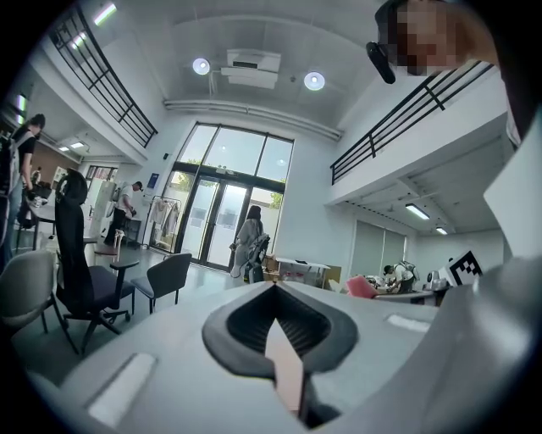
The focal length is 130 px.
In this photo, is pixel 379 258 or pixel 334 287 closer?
pixel 334 287

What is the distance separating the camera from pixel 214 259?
9.577 ft

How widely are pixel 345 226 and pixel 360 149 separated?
79.22 inches

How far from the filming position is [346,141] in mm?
2947

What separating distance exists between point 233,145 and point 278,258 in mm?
3390

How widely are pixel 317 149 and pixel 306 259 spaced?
3173 mm

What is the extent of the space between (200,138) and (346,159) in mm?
4282

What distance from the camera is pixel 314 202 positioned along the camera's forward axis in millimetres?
3242

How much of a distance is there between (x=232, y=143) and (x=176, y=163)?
1.751 metres

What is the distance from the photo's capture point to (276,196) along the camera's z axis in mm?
3390

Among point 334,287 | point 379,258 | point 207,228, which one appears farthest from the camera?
point 379,258

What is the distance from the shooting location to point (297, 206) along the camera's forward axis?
317.6 centimetres

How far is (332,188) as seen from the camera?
3028mm

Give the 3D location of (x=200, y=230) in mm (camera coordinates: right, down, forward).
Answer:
(-1812, 274, 2956)

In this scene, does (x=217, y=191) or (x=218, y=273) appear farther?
(x=217, y=191)

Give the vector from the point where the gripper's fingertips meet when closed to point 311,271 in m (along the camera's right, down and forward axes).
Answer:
(0.841, 1.109, 2.553)

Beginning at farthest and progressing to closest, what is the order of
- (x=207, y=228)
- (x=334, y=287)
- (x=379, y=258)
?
1. (x=379, y=258)
2. (x=207, y=228)
3. (x=334, y=287)

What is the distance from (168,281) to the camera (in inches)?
30.65

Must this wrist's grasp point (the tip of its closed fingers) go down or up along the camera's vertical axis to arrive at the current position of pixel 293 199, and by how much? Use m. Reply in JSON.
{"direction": "up", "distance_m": 0.548}

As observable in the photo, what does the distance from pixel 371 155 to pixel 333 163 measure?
1483mm

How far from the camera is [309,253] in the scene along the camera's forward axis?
3048 millimetres

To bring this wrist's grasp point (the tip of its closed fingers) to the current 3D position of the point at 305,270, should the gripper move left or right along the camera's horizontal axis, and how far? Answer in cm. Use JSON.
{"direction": "right", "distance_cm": 67.8}

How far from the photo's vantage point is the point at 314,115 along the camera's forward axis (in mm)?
3306

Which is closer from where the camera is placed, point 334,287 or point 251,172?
point 334,287

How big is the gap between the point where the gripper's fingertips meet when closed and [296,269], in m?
2.644

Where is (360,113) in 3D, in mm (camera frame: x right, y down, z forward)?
(2273, -2761, 2377)

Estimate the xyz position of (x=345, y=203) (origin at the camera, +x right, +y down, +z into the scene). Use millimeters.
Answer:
(2062, -463, 3371)
